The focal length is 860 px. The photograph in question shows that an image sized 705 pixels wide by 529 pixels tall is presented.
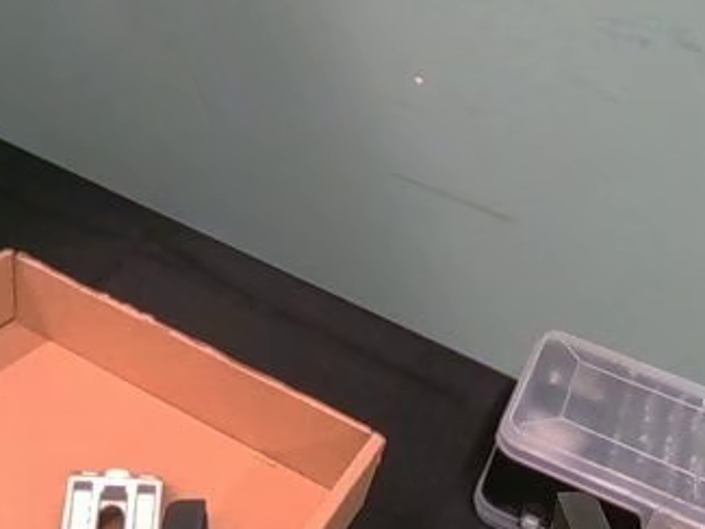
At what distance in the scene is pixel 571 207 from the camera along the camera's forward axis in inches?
27.25

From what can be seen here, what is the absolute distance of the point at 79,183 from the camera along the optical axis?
1.752 feet

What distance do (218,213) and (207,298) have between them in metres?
0.421

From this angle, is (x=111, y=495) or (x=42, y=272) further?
(x=42, y=272)

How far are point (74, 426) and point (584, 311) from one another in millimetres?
478

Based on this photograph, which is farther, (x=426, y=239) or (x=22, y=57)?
(x=22, y=57)

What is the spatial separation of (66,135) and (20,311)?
0.571 metres

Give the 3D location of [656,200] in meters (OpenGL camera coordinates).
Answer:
(0.231, 0.049, -0.659)

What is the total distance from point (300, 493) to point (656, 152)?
1.359 ft

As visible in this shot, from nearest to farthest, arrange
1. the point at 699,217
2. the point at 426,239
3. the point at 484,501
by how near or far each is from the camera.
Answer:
the point at 484,501 < the point at 699,217 < the point at 426,239

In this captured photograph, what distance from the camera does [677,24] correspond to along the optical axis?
599mm

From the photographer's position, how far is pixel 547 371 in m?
0.391

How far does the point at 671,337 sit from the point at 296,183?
35.6 cm

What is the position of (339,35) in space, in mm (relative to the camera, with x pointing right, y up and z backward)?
(-12, 196, -725)

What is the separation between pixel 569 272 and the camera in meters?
0.717

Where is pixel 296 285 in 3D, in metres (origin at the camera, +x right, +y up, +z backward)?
(-0.033, -0.012, -0.492)

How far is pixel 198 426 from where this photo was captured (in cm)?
38.4

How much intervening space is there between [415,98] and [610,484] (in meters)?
0.438

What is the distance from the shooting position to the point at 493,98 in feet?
2.245

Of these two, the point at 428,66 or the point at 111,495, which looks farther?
the point at 428,66

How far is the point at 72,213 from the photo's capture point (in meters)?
0.505

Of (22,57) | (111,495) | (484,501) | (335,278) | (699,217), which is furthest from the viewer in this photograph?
(22,57)

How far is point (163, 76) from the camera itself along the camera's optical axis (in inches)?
32.81
